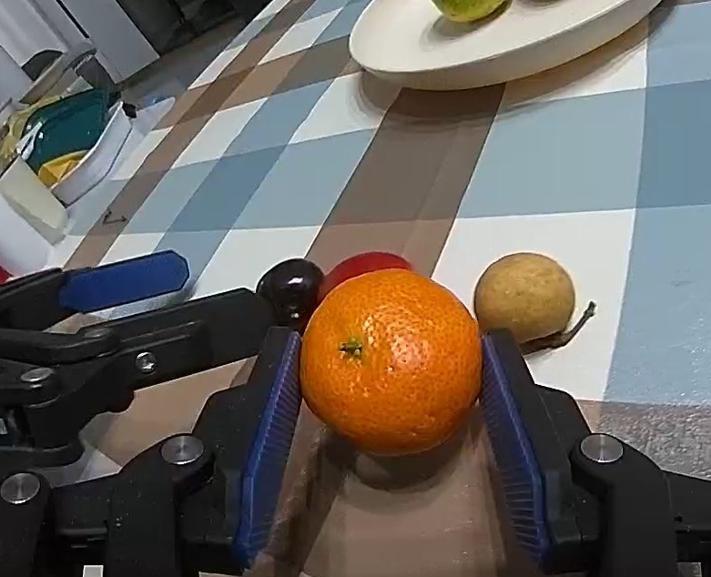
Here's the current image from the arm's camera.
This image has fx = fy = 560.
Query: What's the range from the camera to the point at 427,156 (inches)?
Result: 9.1in
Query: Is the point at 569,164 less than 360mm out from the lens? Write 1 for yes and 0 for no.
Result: 1
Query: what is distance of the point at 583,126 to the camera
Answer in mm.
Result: 189mm
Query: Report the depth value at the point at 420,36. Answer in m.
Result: 0.305m
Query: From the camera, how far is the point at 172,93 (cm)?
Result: 258.3cm
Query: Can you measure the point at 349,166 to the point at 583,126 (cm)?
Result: 11.2cm
